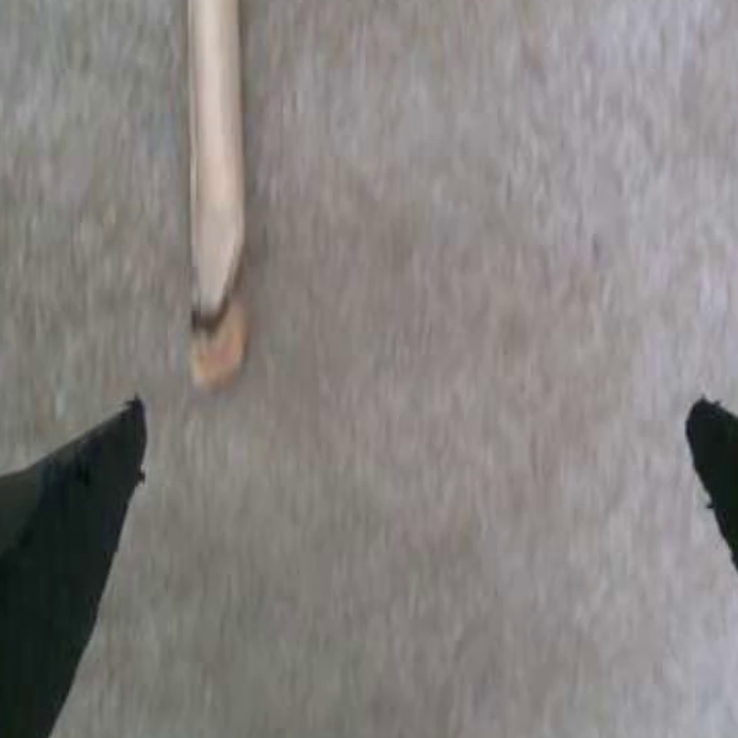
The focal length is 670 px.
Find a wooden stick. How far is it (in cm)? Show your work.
Position in the image: (216, 143)
Opposite edges: (189, 162), (243, 161)
Span in the image = √((243 - 189)² + (162 - 161)²) = 54 px
Physical span ≈ 1.7 cm
Depth = focal length × physical span / span in the image = 670 × 1.7 / 54 = 21.1 cm
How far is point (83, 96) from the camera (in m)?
0.221
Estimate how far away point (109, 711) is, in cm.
23.3
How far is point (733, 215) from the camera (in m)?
0.232
